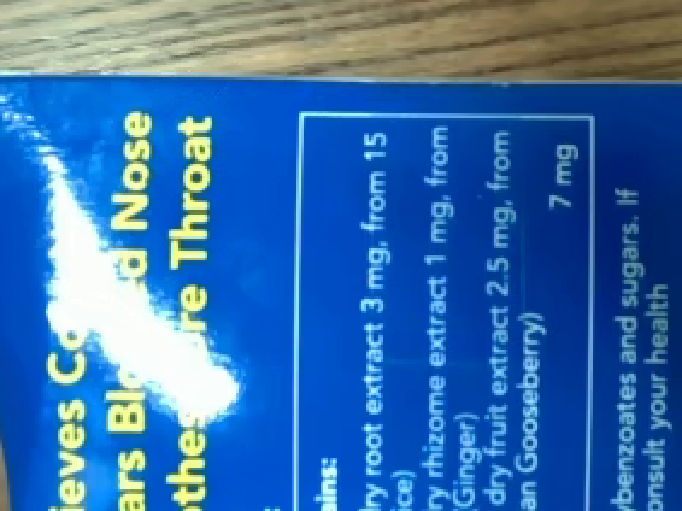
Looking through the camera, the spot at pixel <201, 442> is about 6.7 cm away.
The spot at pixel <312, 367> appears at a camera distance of 6.5 cm.
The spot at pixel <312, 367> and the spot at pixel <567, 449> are 2.2 cm apart.
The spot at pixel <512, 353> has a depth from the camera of 6.3 cm.
